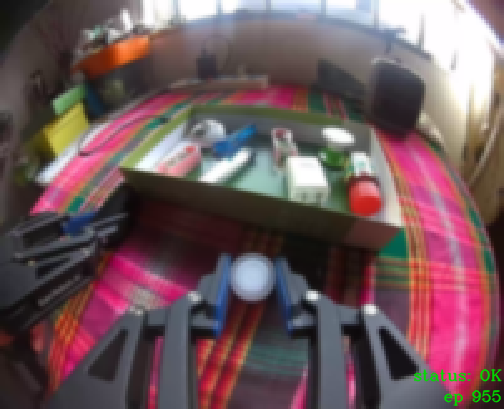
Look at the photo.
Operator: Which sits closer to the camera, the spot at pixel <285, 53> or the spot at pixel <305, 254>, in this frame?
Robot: The closer one is the spot at pixel <305, 254>.
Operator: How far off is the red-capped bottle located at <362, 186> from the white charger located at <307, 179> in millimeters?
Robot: I'd say 46 millimetres.
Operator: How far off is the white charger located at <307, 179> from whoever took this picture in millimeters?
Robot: Estimated at 148 millimetres.
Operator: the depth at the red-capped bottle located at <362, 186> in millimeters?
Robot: I'd say 135 millimetres.
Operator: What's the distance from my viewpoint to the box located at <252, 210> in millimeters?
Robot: 135 millimetres or so.
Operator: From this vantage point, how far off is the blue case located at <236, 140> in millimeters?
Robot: About 191 millimetres from the camera.
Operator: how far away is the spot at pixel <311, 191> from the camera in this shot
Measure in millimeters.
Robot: About 146 millimetres from the camera.
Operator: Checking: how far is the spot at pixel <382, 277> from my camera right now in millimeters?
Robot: It's roughly 115 millimetres from the lens.
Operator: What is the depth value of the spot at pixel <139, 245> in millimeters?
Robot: Its depth is about 140 millimetres.
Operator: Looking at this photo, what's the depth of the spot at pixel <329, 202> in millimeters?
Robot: The spot at pixel <329, 202> sits about 159 millimetres away.
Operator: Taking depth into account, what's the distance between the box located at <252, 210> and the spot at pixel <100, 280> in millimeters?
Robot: Close to 140 millimetres.
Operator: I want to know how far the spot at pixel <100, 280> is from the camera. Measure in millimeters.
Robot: 118 millimetres.
